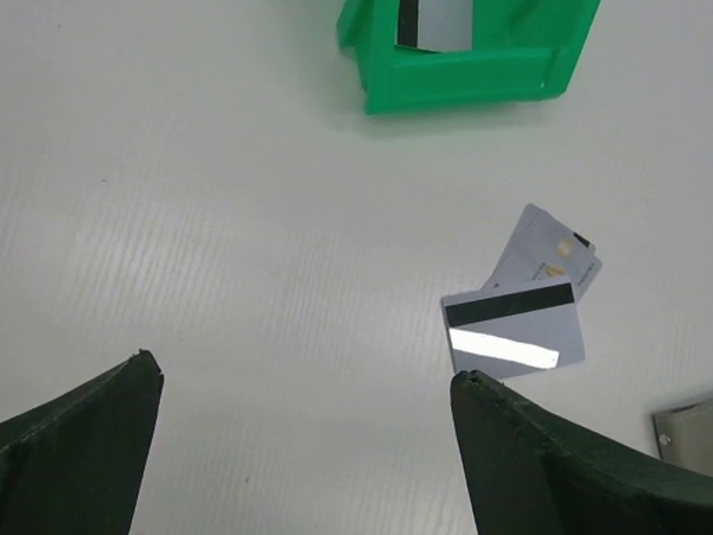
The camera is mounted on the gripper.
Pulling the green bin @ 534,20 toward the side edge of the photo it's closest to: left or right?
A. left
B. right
B
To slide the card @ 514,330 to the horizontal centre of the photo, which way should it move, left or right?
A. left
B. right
A
